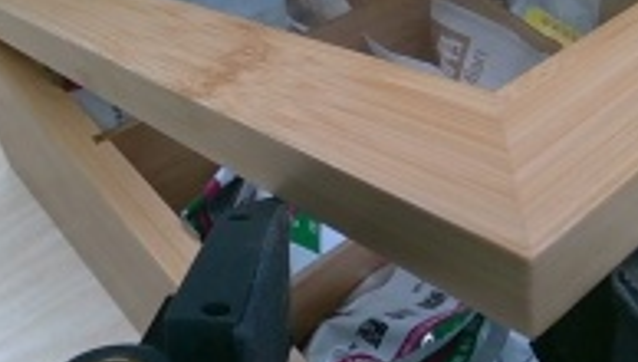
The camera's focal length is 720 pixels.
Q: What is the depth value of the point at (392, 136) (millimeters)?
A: approx. 85 millimeters
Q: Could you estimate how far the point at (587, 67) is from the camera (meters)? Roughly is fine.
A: approx. 0.09 meters
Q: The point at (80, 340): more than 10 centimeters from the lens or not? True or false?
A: true
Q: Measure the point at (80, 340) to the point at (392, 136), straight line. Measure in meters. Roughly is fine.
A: approx. 0.19 meters
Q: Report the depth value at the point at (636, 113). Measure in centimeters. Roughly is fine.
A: approx. 8 centimeters
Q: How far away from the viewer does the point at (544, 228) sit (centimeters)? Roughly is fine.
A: approx. 7 centimeters
